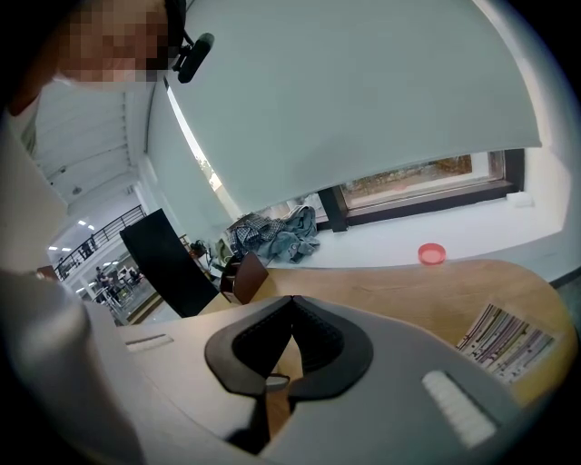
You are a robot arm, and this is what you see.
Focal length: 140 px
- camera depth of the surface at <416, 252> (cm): 36
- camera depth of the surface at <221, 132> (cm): 68
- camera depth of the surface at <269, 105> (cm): 48
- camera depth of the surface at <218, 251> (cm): 97
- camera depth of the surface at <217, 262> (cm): 128
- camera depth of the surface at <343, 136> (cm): 42
